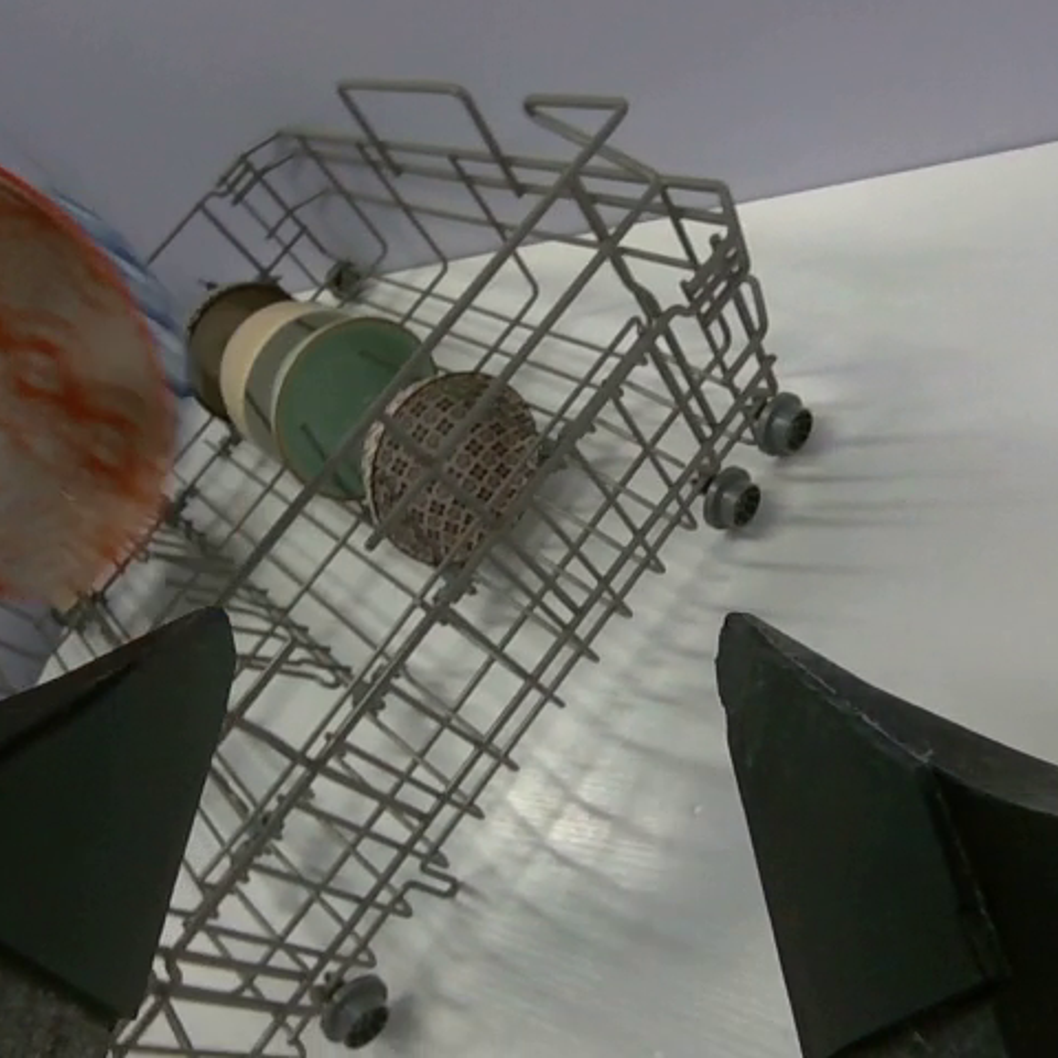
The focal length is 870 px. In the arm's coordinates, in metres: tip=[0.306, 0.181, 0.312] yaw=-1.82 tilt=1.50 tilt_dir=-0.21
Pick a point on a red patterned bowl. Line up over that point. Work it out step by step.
Red patterned bowl: at (9, 472)
Where the gripper would land: (855, 925)
Offset right in the image: about -0.133 m
Offset up in the image: about 0.071 m
Image right, in the arm's axes = (cos(yaw), sin(yaw)) = (cos(-1.82), sin(-1.82)) = (-0.247, -0.969)
Image up, in the arm's axes = (-sin(yaw), cos(yaw)) = (0.969, -0.247)
Move = offset right * image right + offset up * image up = -0.133 * (-0.247, -0.969) + 0.071 * (0.969, -0.247) = (0.102, 0.111) m
Goal = tip + move = (0.306, 0.181) + (0.102, 0.111) = (0.408, 0.292) m
Length of the move = sqrt(0.102^2 + 0.111^2) = 0.151 m
Already lined up (within 0.02 m)? 0.151 >= 0.02, so no
